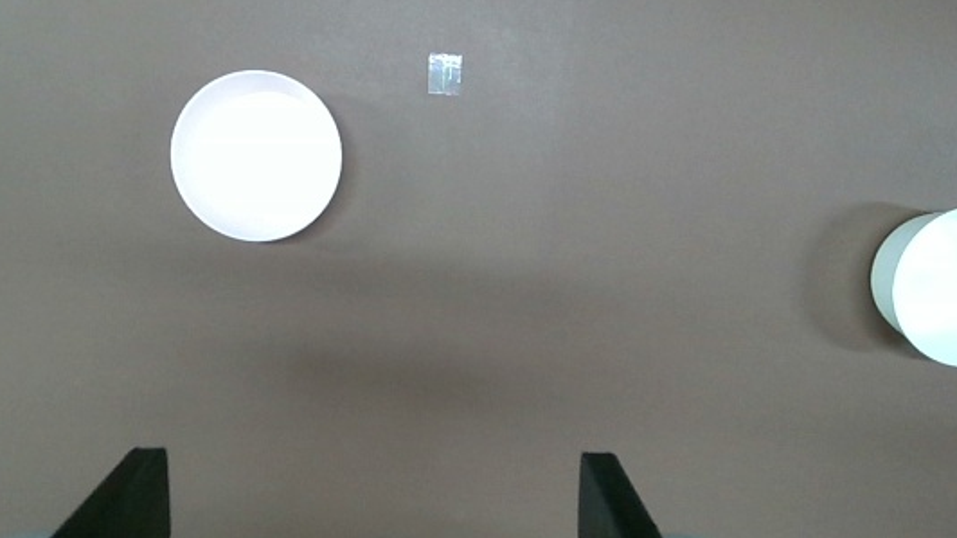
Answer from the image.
[INFO] the white bowl at (258, 153) aperture needed (centimeters): 12
